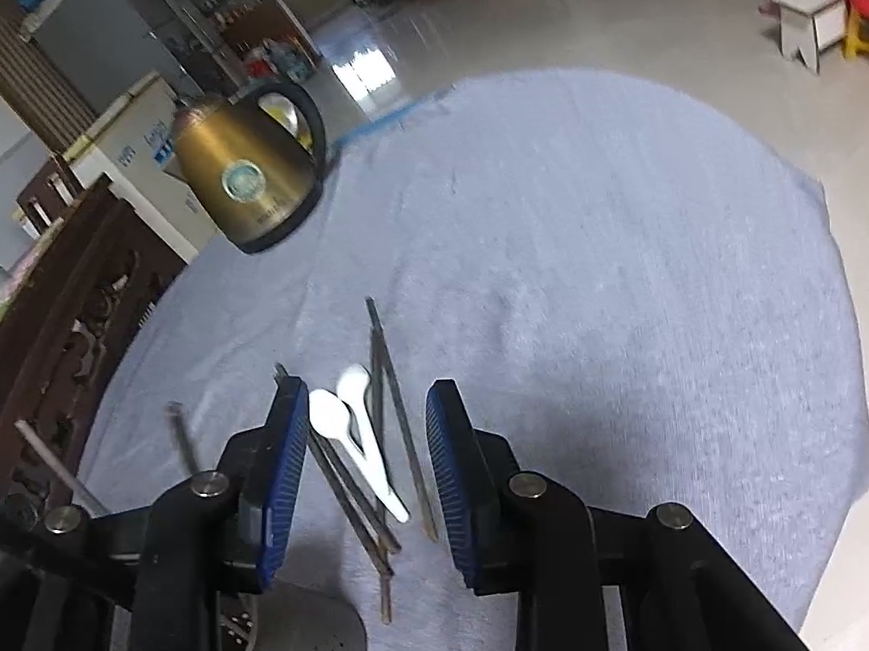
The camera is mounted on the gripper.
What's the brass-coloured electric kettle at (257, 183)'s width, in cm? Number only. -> 20.0
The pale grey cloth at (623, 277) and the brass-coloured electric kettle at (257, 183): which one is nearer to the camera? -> pale grey cloth
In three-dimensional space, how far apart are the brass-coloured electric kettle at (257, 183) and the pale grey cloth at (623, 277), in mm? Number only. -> 457
